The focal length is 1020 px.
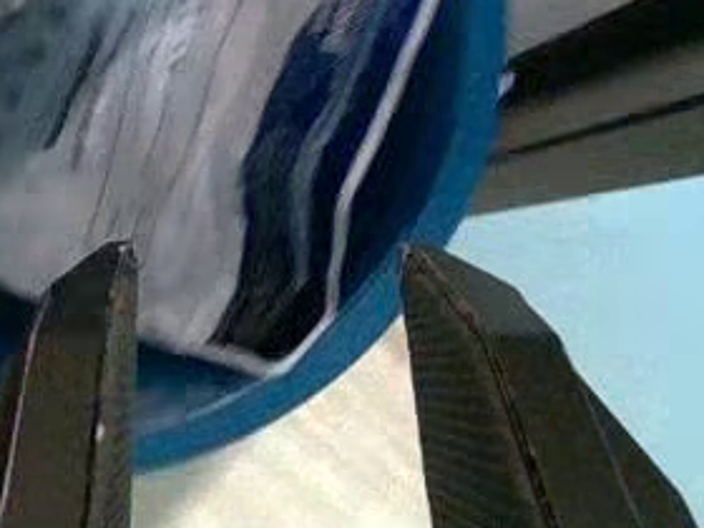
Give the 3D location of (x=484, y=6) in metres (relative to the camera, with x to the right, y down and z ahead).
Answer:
(0.042, -0.082, 0.329)

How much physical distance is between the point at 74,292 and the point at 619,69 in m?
0.292

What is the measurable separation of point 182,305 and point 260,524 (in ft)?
1.160

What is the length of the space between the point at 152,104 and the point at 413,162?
4.78 inches

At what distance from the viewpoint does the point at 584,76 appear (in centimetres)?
37.5

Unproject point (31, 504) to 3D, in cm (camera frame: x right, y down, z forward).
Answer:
(-2.3, 1.7, 7.4)

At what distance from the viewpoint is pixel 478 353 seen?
9.2cm

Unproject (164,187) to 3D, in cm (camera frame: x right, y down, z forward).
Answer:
(-7.1, -2.9, 38.5)

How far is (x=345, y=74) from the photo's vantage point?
0.349 meters

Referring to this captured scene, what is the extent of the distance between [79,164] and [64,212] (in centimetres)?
2.1

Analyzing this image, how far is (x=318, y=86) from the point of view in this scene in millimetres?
355

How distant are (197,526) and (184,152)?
1.157 ft

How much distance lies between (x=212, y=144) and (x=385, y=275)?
0.322 feet

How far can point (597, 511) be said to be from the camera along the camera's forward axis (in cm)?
7.9

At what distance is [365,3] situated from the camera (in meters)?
0.352

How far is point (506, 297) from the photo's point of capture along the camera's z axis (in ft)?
0.332

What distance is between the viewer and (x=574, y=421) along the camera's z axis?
0.086 m

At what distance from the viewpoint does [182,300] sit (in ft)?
1.188
